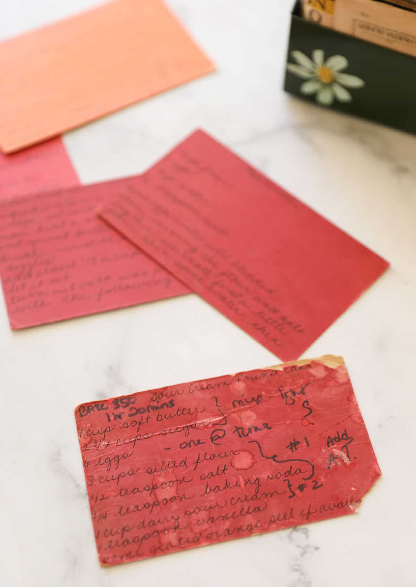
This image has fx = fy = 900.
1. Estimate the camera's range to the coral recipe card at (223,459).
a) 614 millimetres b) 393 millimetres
b
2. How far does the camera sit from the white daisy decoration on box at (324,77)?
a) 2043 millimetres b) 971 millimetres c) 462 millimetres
c
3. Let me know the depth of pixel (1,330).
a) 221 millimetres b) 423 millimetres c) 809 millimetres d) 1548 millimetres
b
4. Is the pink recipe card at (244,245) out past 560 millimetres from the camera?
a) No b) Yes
a
